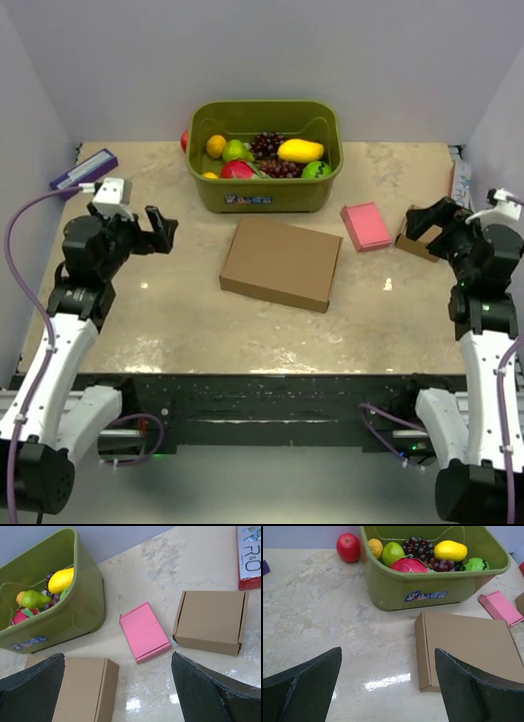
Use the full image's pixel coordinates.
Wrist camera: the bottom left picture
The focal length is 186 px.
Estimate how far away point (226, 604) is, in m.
0.327
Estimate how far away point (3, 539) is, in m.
0.552
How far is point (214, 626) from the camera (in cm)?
32.3
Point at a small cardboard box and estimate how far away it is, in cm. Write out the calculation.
Pixel: (211, 621)
Opposite edges: (206, 650), (213, 591)
Size in the image = √((213 − 206)² + (650 − 591)²) = 59 px
Physical size ≈ 11.3 cm
Distance = focal length × physical size / size in the image = 186 × 11.3 / 59 = 35.6 cm
